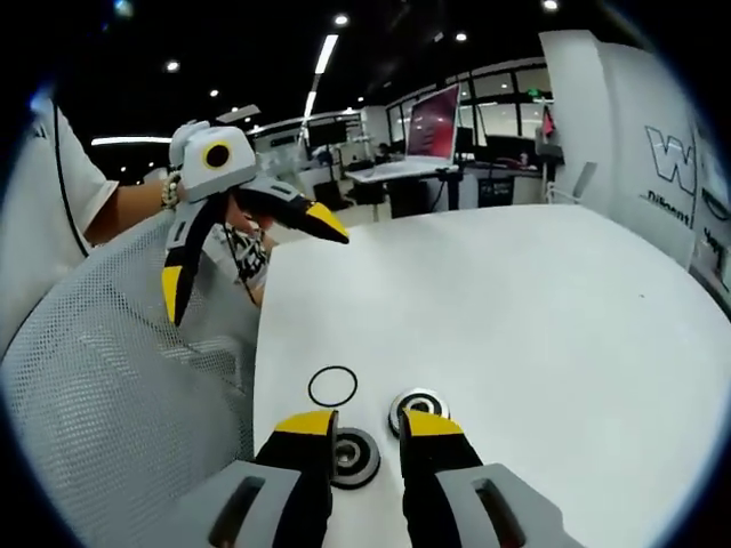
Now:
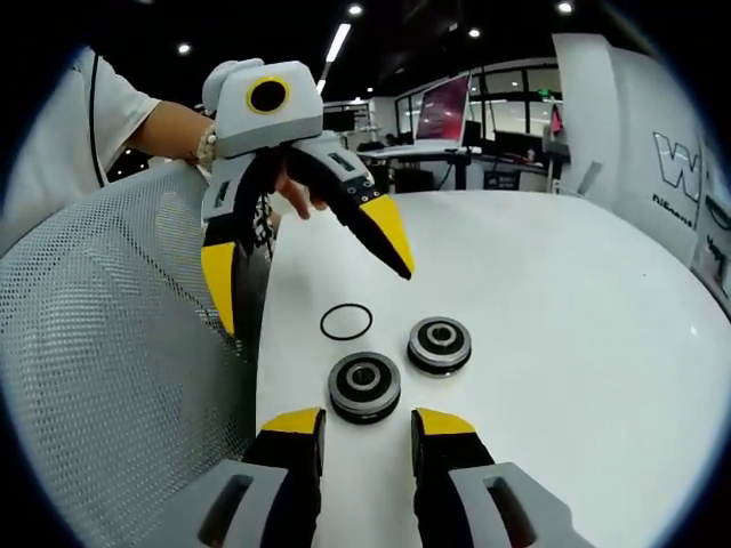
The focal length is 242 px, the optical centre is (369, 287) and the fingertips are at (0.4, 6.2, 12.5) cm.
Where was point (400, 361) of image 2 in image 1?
[380, 430]
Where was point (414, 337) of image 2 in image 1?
[393, 409]
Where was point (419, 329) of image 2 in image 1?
[399, 400]
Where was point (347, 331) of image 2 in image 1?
[334, 398]
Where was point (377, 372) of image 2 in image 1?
[357, 449]
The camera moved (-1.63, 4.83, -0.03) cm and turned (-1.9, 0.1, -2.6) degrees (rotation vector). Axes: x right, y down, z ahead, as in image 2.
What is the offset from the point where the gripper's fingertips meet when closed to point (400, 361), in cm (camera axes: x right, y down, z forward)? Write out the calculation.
In image 1: (380, 430)
Lens distortion: too large to triangulate
Depth by eye ~ 15.9 cm
Right of the camera ~ 2.1 cm
Down from the camera ~ 5.0 cm
Offset = (right, down, depth) - fingertips = (2.1, 5.0, 15.9) - (0.4, 6.2, 12.5) = (1.7, -1.2, 3.4) cm
Between the fingers? no
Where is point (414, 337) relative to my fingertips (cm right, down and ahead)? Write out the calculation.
In image 1: (393, 409)
Lens distortion: too large to triangulate
Depth by eye ~ 15.4 cm
Right of the camera = (x - centre x) * depth / focal length = (414 - 369) * 15.4 / 242 = 2.9 cm
Down from the camera = (y - centre y) * depth / focal length = (337 - 287) * 15.4 / 242 = 3.2 cm
Offset = (right, down, depth) - fingertips = (2.9, 3.2, 15.4) - (0.4, 6.2, 12.5) = (2.5, -3.0, 2.9) cm
Between the fingers? no
